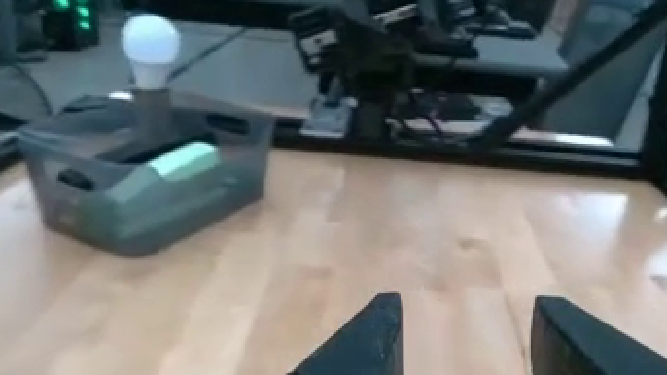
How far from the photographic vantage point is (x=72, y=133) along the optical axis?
0.596 metres

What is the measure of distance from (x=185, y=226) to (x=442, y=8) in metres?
0.297

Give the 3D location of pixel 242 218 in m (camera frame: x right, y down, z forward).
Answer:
(-0.083, 0.029, 0.597)

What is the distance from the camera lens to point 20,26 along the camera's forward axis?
14.316 ft

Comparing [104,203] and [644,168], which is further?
[644,168]

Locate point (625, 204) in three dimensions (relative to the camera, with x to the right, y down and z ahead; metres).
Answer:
(0.328, 0.019, 0.675)

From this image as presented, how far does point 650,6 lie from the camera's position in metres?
0.689

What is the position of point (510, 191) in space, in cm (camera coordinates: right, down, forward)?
(20.0, 0.4, 69.4)

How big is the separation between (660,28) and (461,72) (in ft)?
1.250

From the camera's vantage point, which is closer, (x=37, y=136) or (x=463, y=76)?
(x=37, y=136)

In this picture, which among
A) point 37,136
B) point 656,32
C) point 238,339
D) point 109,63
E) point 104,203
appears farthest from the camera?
point 109,63

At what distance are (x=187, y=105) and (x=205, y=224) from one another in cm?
17.3

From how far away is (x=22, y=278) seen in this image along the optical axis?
0.488m

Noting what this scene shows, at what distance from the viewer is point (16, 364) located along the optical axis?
39.7 centimetres

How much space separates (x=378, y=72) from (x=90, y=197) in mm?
373

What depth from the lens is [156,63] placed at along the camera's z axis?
690mm

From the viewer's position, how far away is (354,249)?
55.4 cm

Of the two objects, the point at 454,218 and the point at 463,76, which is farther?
the point at 463,76

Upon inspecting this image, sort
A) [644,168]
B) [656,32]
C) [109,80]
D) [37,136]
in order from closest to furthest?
1. [37,136]
2. [656,32]
3. [644,168]
4. [109,80]

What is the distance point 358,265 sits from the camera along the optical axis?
1.733 ft

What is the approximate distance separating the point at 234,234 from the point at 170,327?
14.5 centimetres

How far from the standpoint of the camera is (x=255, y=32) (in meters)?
1.121

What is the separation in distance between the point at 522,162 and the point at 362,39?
30.5 cm
